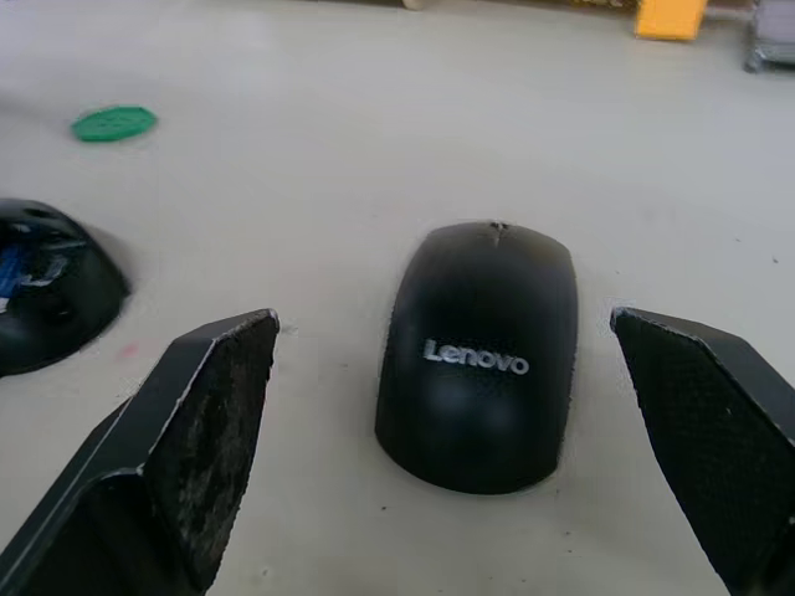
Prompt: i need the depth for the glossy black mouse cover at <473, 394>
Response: The distance between the lens and the glossy black mouse cover at <473, 394> is 5.1 inches.

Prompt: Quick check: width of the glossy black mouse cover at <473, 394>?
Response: The real-world width of the glossy black mouse cover at <473, 394> is close to 2.2 inches.

